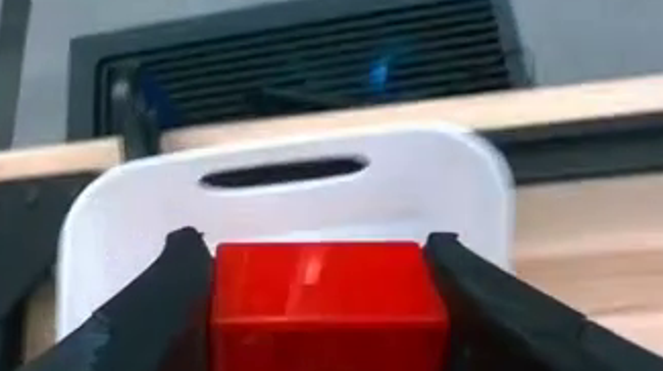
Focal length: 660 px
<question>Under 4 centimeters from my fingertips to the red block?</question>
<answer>yes</answer>
